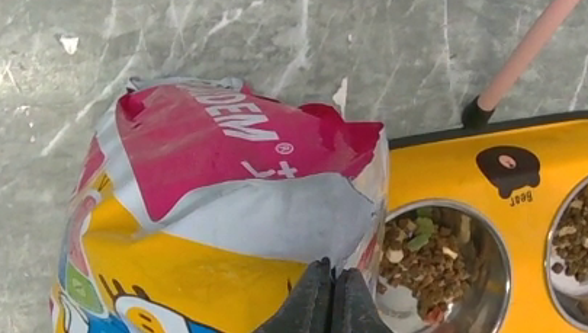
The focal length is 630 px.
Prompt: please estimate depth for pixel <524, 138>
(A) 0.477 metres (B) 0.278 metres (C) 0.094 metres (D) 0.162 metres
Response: A

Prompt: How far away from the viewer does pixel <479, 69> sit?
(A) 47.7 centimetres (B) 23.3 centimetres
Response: A

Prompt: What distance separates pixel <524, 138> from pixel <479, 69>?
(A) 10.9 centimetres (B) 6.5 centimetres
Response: B

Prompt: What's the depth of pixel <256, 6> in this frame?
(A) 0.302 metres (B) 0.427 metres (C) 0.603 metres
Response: B

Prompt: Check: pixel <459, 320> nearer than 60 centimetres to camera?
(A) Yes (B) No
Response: A

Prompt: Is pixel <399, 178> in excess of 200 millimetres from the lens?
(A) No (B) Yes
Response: B

